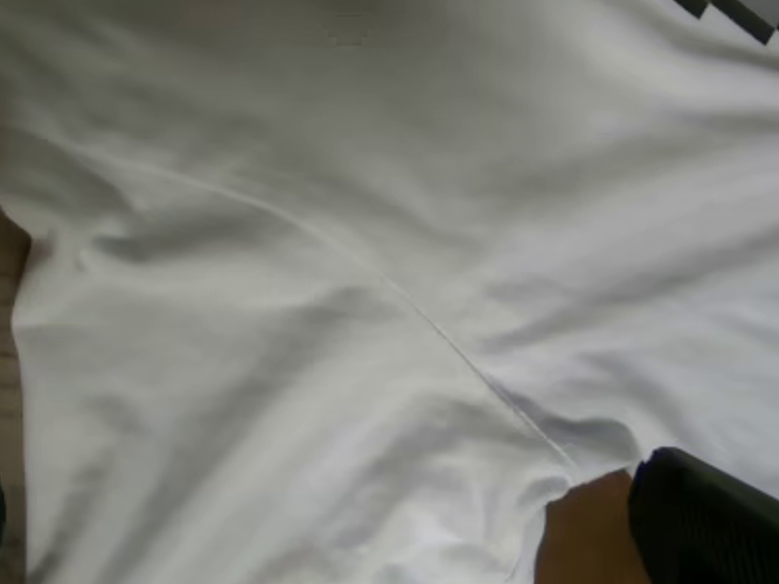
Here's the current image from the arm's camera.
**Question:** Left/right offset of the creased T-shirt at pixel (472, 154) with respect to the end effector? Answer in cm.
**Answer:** 4.4 right

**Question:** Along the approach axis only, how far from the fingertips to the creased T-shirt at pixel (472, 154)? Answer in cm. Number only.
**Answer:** 11.3

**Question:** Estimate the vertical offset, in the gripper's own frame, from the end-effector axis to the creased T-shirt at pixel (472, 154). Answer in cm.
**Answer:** 1.1 up

